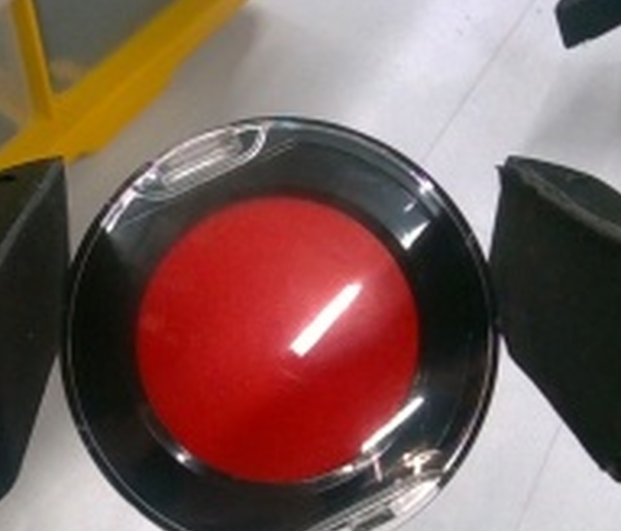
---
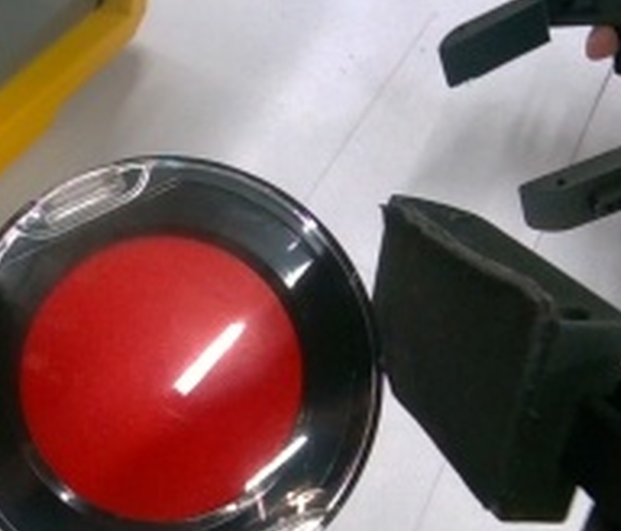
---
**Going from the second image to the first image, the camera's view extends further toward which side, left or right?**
Left

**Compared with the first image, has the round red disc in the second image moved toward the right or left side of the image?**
Left

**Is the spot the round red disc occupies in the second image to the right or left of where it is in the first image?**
Left

